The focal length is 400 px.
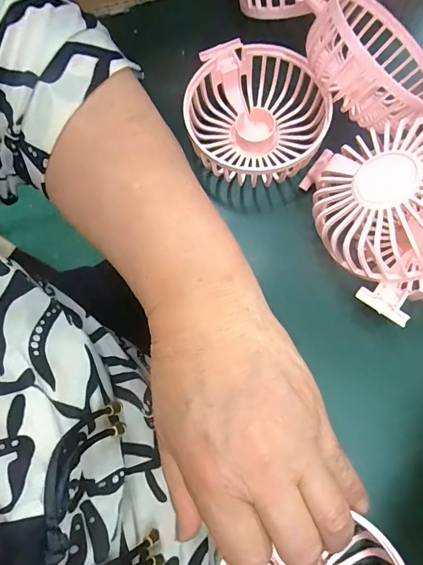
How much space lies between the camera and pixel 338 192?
222mm

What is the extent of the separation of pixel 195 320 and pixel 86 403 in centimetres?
10.9

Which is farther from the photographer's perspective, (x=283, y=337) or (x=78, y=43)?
(x=78, y=43)

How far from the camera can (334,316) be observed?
0.815ft

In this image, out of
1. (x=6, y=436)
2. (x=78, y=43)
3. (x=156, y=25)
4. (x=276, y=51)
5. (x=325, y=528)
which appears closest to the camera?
(x=325, y=528)

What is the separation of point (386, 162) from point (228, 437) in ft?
0.52

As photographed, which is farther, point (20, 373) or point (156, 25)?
point (156, 25)

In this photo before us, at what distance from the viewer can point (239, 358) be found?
0.18 m

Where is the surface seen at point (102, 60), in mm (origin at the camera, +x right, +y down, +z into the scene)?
(-61, -124, 220)

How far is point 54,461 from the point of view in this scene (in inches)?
8.00

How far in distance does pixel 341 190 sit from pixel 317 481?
14.8cm

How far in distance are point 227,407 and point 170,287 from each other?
2.43 inches

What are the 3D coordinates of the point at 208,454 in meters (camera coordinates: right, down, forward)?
(-0.001, 0.070, 0.162)

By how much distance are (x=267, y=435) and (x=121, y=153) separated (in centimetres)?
15.4

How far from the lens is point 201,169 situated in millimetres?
275

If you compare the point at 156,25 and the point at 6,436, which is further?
the point at 156,25

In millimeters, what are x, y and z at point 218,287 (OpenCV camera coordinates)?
(3, 2, 191)

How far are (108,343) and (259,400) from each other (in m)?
0.20

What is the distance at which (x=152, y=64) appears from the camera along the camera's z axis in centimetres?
31.6

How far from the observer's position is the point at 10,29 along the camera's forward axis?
0.694ft

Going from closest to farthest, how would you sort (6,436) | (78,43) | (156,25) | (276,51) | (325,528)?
(325,528) < (6,436) < (78,43) < (276,51) < (156,25)

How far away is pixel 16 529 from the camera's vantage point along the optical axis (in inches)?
7.00

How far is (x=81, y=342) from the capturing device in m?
0.27
